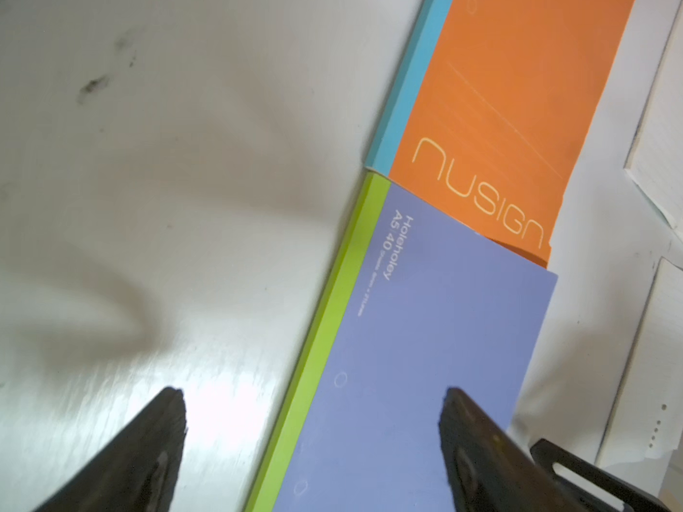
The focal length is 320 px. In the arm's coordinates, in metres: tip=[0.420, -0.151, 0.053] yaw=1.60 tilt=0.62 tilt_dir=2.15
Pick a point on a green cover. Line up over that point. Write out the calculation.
Green cover: pixel (335, 297)
Going straight down, the gripper lands at: (265, 345)
Error right in the image ≈ 0.030 m
Error up in the image ≈ 0.013 m
Image right, in the arm's axes = (cos(yaw), sin(yaw)) = (cos(1.60), sin(1.60)) = (-0.029, 1.000)
Image up, in the arm's axes = (-sin(yaw), cos(yaw)) = (-1.000, -0.029)
Move = error right × image right + error up × image up = 0.030 × (-0.029, 1.000) + 0.013 × (-1.000, -0.029) = (-0.014, 0.030) m
New position = tip + move = (0.420, -0.151) + (-0.014, 0.030) = (0.406, -0.121) m
Distance to move = √((-0.014)² + 0.030²) = 0.033 m
Lined up to begin with (within 0.02 m)? 0.033 ≥ 0.02, so no
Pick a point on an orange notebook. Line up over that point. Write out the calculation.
Orange notebook: pixel (526, 9)
Going straight down, the gripper lands at: (265, 345)
Error right in the image ≈ 0.143 m
Error up in the image ≈ 0.138 m
Image right, in the arm's axes = (cos(yaw), sin(yaw)) = (cos(1.60), sin(1.60)) = (-0.029, 1.000)
Image up, in the arm's axes = (-sin(yaw), cos(yaw)) = (-1.000, -0.029)
Move = error right × image right + error up × image up = 0.143 × (-0.029, 1.000) + 0.138 × (-1.000, -0.029) = (-0.142, 0.139) m
New position = tip + move = (0.420, -0.151) + (-0.142, 0.139) = (0.278, -0.012) m
Distance to move = √((-0.142)² + 0.139²) = 0.199 m
Lined up to begin with (within 0.02 m)? 0.199 ≥ 0.02, so no
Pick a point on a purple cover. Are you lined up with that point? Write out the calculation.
Purple cover: pixel (442, 327)
Going straight down, the gripper lands at: (265, 345)
Error right in the image ≈ 0.098 m
Error up in the image ≈ -0.016 m (measured parallel to the ground, though from here the point appears above the landing spot)
Image right, in the arm's axes = (cos(yaw), sin(yaw)) = (cos(1.60), sin(1.60)) = (-0.029, 1.000)
Image up, in the arm's axes = (-sin(yaw), cos(yaw)) = (-1.000, -0.029)
Move = error right × image right + error up × image up = 0.098 × (-0.029, 1.000) + (-0.016) × (-1.000, -0.029) = (0.013, 0.098) m
New position = tip + move = (0.420, -0.151) + (0.013, 0.098) = (0.433, -0.053) m
Distance to move = √(0.013² + 0.098²) = 0.099 m
Lined up (within 0.02 m)? 0.099 ≥ 0.02, so no
